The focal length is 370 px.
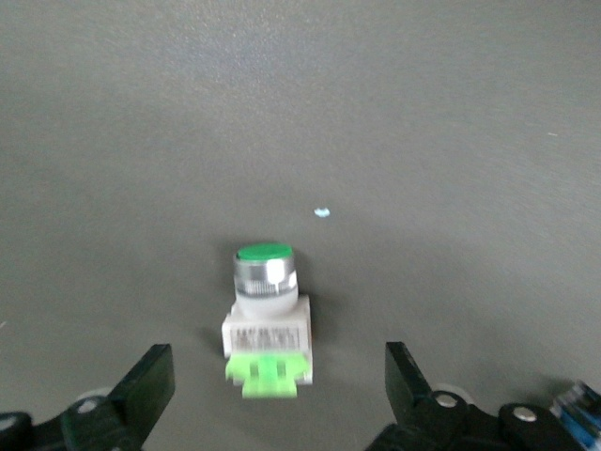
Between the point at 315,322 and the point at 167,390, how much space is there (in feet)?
0.240

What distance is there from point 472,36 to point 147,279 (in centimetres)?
18.5

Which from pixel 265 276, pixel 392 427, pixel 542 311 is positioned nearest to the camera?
pixel 392 427

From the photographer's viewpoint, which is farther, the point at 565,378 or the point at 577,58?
the point at 565,378

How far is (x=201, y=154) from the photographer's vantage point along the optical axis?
0.547ft

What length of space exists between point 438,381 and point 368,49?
0.534 ft

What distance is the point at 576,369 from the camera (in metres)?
0.181

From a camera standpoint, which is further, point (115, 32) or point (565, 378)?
point (565, 378)

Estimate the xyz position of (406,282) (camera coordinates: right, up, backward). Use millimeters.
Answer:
(50, -25, -175)

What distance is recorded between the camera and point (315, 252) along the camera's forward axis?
0.174 metres

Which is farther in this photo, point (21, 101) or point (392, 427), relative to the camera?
point (21, 101)

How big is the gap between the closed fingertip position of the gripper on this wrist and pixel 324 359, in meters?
0.030

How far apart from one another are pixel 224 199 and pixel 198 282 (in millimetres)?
44

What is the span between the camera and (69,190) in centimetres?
17.3

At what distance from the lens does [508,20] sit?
0.150 meters

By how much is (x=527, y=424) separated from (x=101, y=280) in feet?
0.603

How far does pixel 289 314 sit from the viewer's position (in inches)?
6.19

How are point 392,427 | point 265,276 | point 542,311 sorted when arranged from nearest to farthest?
point 392,427 < point 265,276 < point 542,311

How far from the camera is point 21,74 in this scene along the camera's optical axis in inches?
6.40

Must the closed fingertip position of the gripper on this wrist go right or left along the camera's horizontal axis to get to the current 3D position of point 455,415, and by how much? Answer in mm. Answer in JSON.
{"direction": "right", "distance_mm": 52}

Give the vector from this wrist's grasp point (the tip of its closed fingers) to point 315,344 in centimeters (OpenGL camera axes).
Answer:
(1.6, 0.4, -2.0)

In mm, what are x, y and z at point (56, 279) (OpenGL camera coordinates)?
(-125, -25, -183)

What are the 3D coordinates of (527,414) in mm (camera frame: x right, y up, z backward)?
(59, -49, -95)

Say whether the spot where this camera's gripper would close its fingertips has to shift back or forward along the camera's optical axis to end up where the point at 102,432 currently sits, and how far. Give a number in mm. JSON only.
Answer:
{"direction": "back", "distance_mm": 76}

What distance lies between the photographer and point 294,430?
0.195 metres

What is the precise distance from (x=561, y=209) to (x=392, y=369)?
108 mm

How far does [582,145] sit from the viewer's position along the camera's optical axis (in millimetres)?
159
